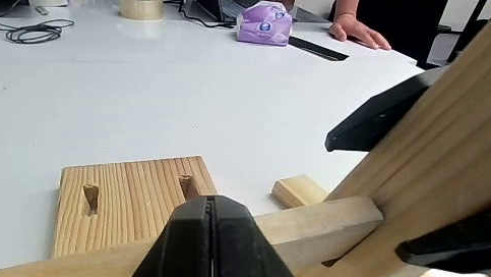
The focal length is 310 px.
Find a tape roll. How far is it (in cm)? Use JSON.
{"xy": [135, 5], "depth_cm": 68.5}
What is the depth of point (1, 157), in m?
0.302
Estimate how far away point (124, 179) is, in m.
0.259
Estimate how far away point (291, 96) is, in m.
0.466
